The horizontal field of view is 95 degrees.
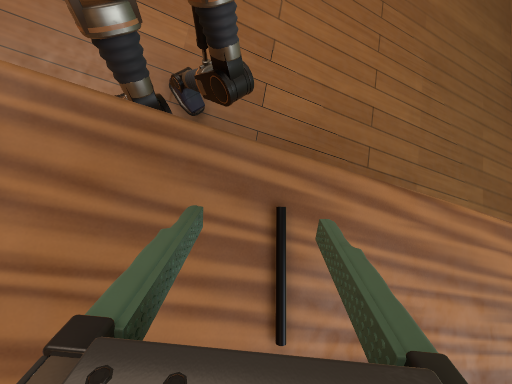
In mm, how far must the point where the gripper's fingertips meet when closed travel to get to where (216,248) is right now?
102

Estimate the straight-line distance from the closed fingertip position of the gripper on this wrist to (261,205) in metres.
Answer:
0.106

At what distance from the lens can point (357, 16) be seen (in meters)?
1.579

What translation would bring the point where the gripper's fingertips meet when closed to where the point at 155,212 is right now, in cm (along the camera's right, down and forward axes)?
(-10.3, -0.2, 6.5)

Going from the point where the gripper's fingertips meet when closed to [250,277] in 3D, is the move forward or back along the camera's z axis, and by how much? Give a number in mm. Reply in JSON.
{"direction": "forward", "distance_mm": 93}

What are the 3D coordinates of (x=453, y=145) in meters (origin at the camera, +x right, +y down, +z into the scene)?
(1.527, -0.359, 1.810)

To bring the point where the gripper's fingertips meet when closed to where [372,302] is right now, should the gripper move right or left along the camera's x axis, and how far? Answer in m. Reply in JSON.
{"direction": "right", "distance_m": 0.042}

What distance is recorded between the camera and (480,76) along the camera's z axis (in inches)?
80.67

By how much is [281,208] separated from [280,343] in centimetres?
14.5

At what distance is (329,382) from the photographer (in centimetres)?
5.0

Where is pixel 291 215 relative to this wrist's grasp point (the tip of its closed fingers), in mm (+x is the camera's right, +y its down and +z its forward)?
(40, 7, 119)

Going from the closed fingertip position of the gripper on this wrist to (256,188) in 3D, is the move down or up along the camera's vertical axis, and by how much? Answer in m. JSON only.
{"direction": "up", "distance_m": 0.026}

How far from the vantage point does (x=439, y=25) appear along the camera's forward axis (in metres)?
1.908

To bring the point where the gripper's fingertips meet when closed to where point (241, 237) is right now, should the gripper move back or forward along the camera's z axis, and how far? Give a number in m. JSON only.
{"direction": "forward", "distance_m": 0.094}

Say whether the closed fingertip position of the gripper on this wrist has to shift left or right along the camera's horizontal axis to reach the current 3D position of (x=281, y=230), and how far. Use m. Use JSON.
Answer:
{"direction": "right", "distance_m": 0.026}

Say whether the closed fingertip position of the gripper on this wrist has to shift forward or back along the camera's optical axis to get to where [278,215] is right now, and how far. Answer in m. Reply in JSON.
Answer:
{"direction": "forward", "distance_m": 0.102}

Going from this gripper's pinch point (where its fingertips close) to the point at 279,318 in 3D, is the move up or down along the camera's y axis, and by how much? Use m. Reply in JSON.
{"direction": "down", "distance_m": 0.116}

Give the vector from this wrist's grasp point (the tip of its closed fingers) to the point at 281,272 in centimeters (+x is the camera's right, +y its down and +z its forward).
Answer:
(2.5, 6.8, 9.4)
